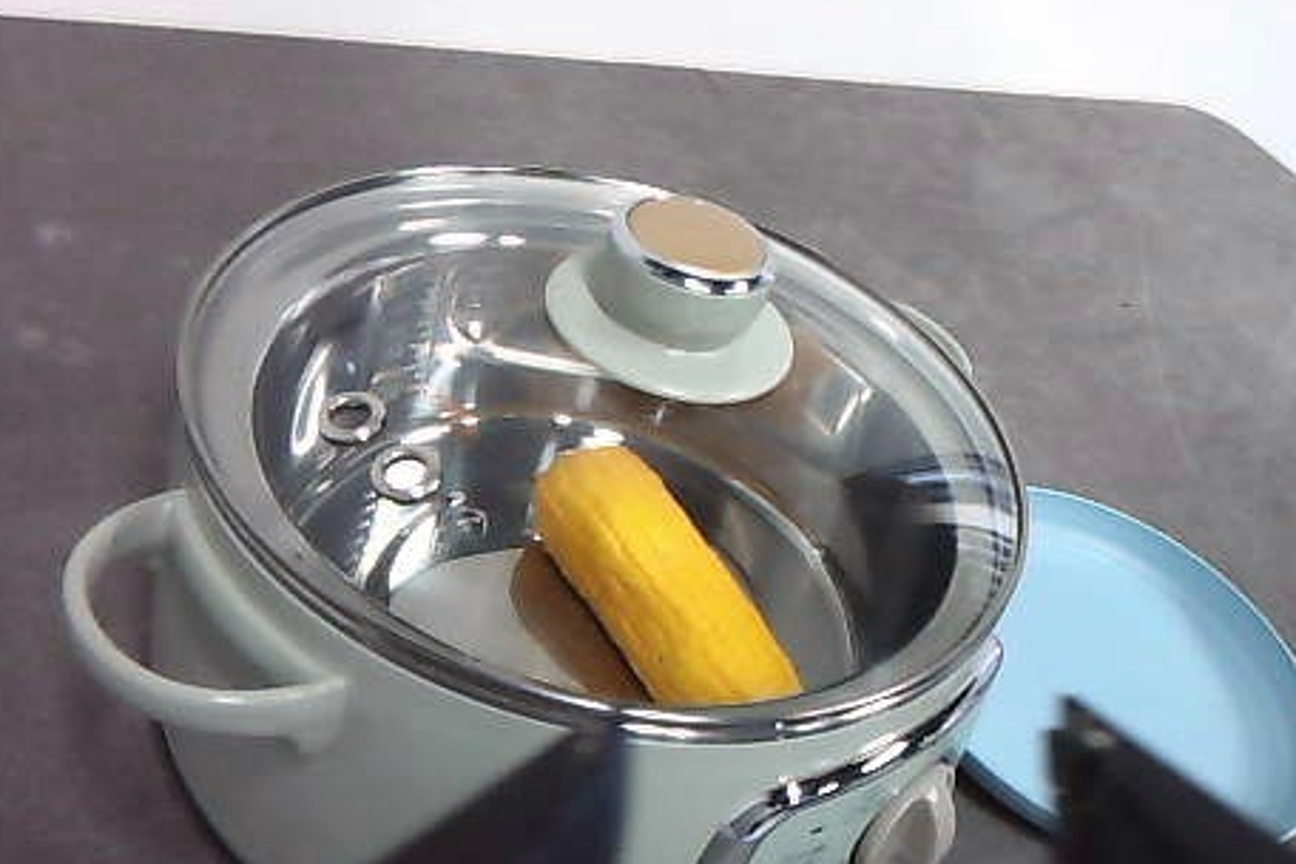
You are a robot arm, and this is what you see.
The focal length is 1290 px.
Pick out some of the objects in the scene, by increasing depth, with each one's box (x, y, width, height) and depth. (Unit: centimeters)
yellow corn cob: [537, 446, 264, 259], 39.3 cm
glass pot lid: [176, 168, 847, 571], 39.9 cm

